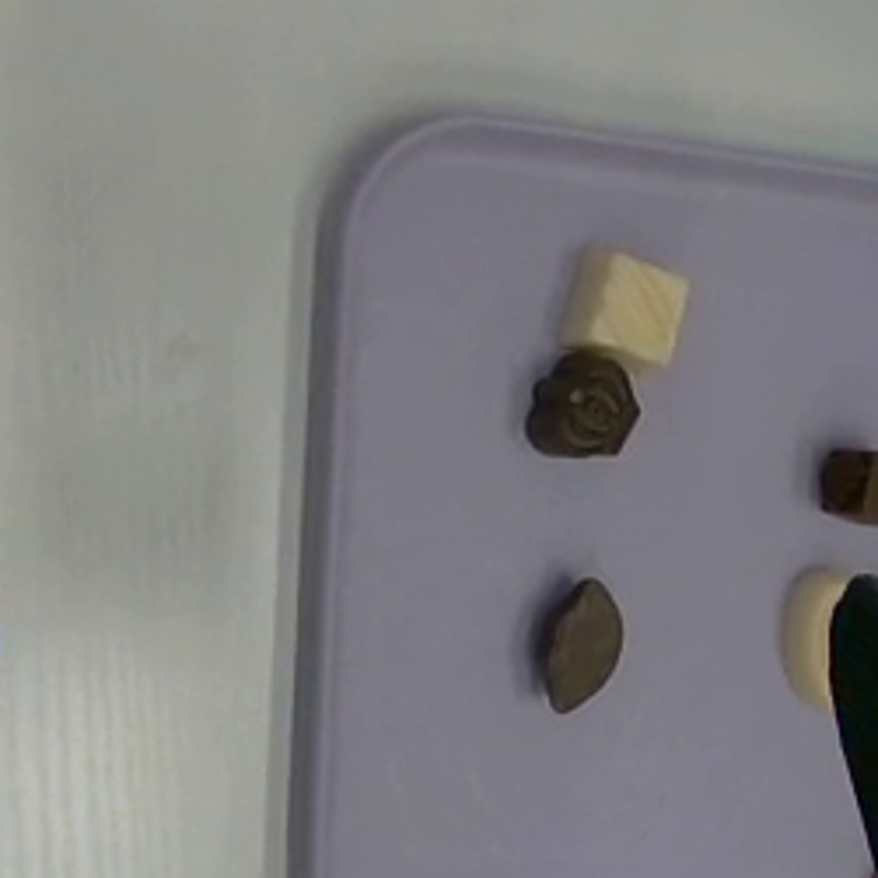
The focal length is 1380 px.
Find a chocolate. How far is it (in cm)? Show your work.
Pixel: (582, 418)
Opposite edges: (533, 404), (638, 404)
Apparent span = 638 − 533 = 105 px
Physical span ≈ 2.6 cm
Depth = focal length × physical span ÷ apparent span = 1380 × 2.6 ÷ 105 = 34.2 cm
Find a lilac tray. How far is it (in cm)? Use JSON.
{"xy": [501, 862], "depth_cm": 34.3}
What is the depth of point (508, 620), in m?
0.340
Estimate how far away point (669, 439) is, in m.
0.356
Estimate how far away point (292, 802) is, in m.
0.323
